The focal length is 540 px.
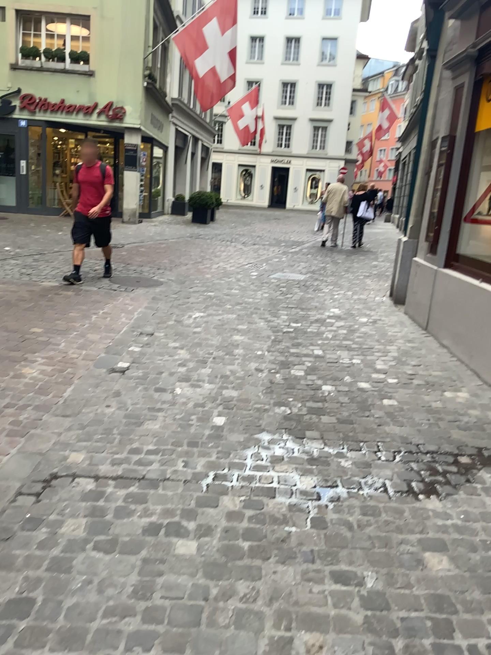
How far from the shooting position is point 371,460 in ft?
9.13

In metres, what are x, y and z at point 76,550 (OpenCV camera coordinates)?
(-0.62, 0.85, 2.00)

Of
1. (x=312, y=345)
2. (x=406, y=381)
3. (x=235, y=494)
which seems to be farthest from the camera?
(x=312, y=345)

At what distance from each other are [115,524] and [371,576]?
39.1 inches

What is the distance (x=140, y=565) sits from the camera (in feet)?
6.35

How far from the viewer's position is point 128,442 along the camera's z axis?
2844 millimetres

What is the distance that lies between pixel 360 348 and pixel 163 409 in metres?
2.04

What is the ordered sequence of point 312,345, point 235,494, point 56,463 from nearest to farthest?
point 235,494 → point 56,463 → point 312,345

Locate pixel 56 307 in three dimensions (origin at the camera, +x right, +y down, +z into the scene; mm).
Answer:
(-1711, -120, 4941)

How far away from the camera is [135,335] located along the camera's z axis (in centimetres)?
458

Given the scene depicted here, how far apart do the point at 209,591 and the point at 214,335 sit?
300 cm

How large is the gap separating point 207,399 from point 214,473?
3.03 ft

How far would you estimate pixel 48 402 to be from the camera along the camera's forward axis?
130 inches

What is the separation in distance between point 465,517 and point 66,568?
160 cm

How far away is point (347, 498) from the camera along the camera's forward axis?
2.43m

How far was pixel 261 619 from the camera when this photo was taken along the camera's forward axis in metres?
1.73

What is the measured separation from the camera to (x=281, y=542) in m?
2.10

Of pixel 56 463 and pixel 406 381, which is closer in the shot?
pixel 56 463

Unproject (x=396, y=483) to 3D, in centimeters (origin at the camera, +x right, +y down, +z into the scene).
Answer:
(72, 77, 257)

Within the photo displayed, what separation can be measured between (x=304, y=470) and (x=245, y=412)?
73 cm

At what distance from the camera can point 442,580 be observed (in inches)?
75.6

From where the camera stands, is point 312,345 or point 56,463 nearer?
point 56,463
